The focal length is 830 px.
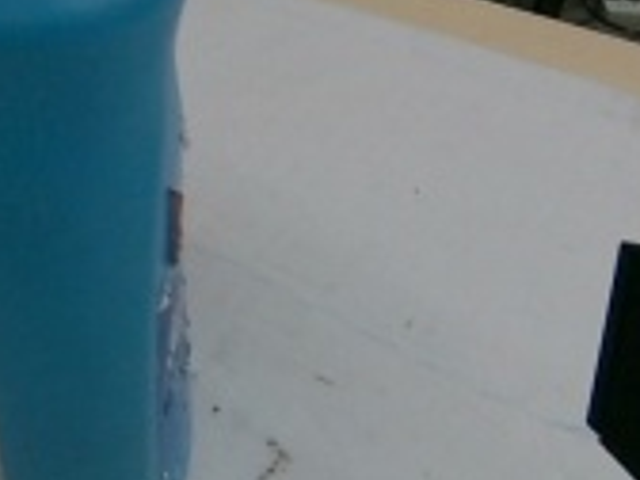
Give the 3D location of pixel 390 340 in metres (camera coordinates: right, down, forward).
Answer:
(0.021, 0.033, 0.281)

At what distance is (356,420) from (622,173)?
0.571ft

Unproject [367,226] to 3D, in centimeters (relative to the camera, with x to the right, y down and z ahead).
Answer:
(1.6, -0.5, 32.3)

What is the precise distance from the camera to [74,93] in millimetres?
115

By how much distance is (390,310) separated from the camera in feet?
0.958

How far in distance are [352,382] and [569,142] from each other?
0.554 feet

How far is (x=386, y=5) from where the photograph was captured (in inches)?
18.58

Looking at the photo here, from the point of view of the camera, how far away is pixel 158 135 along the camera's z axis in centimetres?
13.3

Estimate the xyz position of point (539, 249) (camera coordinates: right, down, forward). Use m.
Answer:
(0.076, 0.003, 0.325)

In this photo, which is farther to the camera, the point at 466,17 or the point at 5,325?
the point at 466,17

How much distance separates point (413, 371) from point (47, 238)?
0.165 m

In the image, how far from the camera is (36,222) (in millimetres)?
128

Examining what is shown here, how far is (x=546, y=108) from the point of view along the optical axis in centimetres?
39.8

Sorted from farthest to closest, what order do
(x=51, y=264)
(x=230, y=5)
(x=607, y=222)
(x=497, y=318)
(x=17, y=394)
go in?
1. (x=230, y=5)
2. (x=607, y=222)
3. (x=497, y=318)
4. (x=17, y=394)
5. (x=51, y=264)

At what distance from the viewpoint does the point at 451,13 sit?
0.472 metres

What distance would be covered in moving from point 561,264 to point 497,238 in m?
0.023

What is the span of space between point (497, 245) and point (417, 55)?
0.444 ft

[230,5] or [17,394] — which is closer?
[17,394]

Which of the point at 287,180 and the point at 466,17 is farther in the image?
the point at 466,17

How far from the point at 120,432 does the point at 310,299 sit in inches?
5.07

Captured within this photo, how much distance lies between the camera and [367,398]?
0.861ft

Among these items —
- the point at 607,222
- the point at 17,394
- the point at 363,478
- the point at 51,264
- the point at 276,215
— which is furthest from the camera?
the point at 607,222

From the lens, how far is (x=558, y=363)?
285 mm
